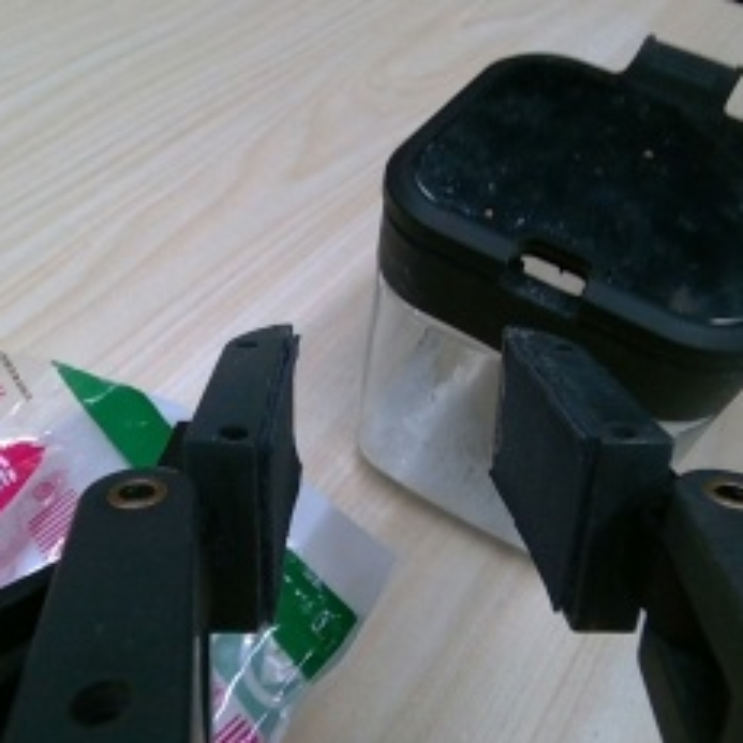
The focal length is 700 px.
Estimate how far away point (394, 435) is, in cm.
16.8
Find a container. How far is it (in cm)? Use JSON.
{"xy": [603, 217], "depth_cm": 12.3}
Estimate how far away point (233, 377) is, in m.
0.092
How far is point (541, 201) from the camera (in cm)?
12.4
